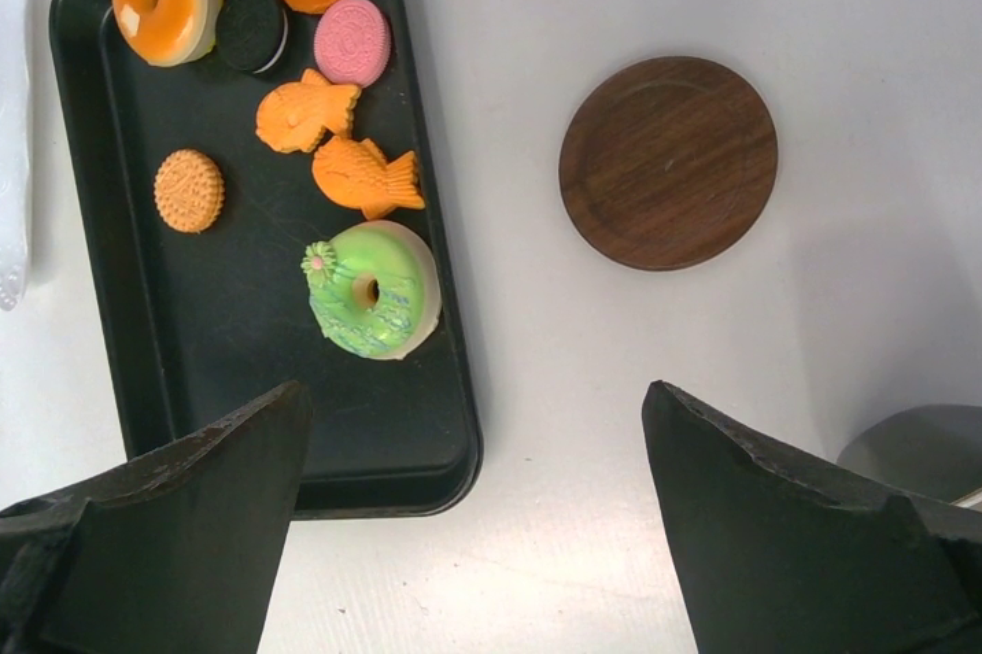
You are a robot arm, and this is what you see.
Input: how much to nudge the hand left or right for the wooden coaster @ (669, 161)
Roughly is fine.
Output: Right by 3 inches
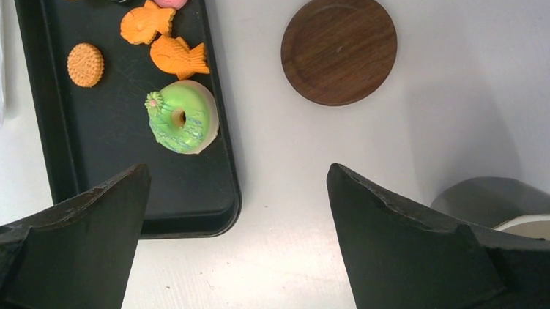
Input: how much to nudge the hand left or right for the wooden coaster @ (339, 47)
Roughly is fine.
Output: Right by 3 inches
